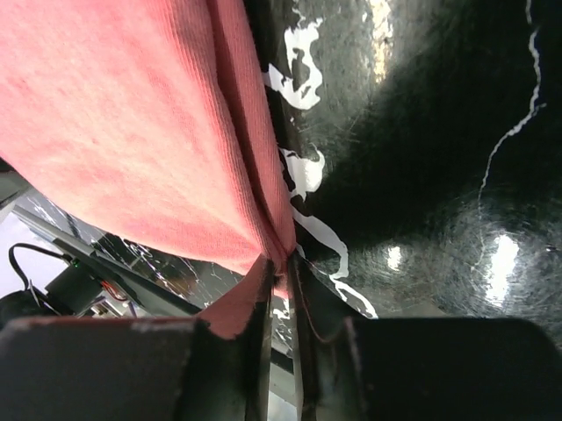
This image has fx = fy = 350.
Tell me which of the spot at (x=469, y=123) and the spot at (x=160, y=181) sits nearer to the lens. The spot at (x=469, y=123)
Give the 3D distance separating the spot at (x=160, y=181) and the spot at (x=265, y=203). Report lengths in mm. ~57 millimeters
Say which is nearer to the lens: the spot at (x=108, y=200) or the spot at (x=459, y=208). The spot at (x=459, y=208)
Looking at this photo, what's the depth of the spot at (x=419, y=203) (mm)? ~91 millimeters
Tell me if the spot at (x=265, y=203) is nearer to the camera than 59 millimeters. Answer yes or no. No
